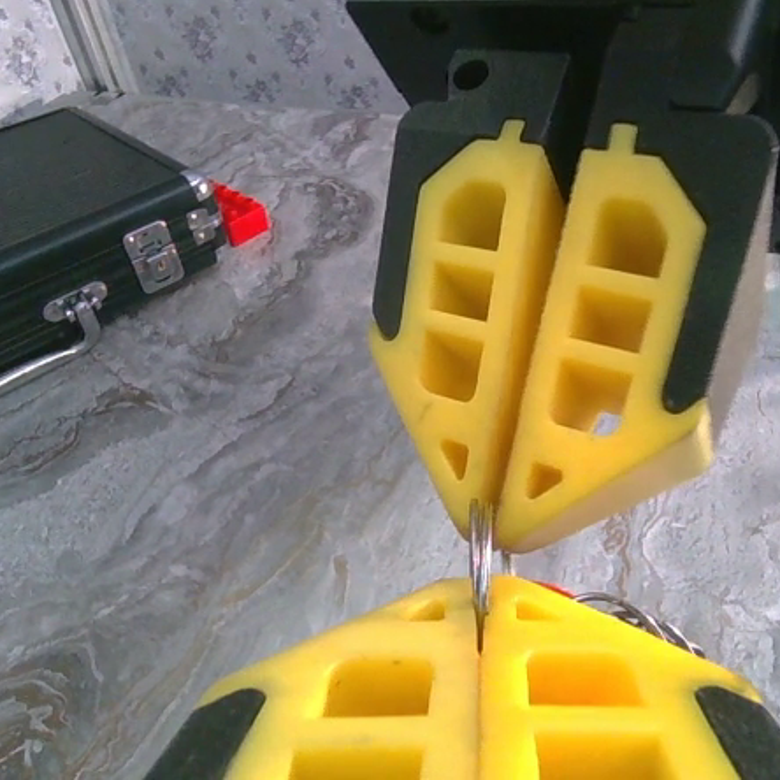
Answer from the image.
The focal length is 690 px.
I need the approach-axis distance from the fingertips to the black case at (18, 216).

about 31.7 centimeters

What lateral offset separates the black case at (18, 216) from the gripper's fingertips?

26.2 centimeters to the left

